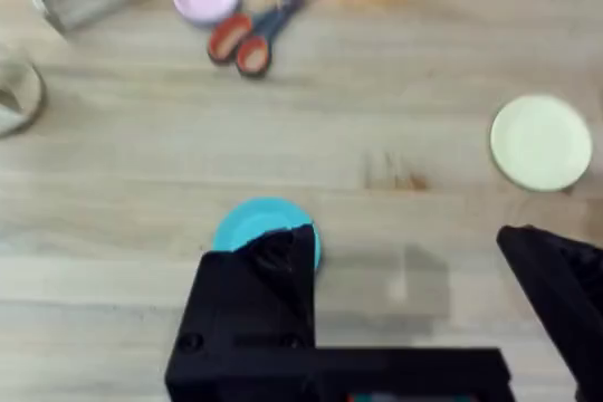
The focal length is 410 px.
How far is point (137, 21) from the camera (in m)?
0.498
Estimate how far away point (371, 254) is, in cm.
44.6
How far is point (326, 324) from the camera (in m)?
0.431
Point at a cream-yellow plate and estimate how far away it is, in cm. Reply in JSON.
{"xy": [539, 135], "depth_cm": 47.0}
